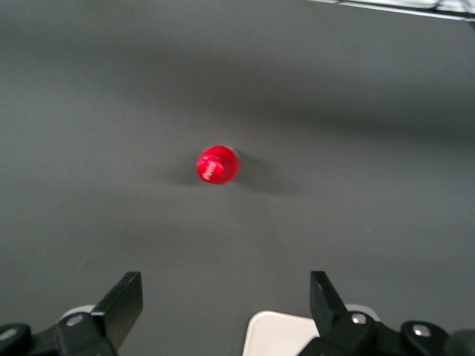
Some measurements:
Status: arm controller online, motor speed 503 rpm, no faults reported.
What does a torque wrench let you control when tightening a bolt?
How much turning force is applied.

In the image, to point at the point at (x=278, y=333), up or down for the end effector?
Down

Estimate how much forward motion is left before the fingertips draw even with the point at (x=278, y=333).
Approximately 0.324m

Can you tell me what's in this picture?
A small, round red object with white markings sits on a plain grey surface, with black gripper fingers and part of a pale, rounded-corner object at the bottom edge.

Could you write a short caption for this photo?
A lone red round object waits on a grey surface in front of a black gripper.

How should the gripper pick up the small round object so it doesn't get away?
Close evenly on both sides, gently.

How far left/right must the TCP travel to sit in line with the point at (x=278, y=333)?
Right: 0.076m

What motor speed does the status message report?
The motor speed is reported as 503 rpm.

